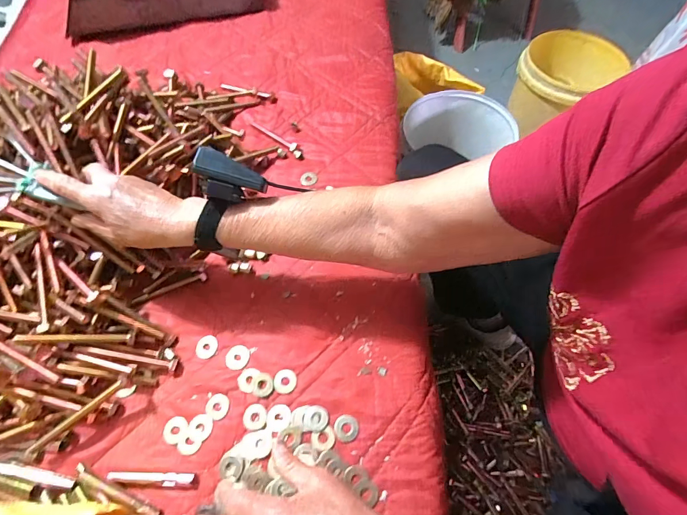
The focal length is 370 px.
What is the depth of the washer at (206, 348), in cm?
43.2
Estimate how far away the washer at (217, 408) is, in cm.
39.7
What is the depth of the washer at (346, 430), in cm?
38.4
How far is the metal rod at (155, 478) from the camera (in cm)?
36.2
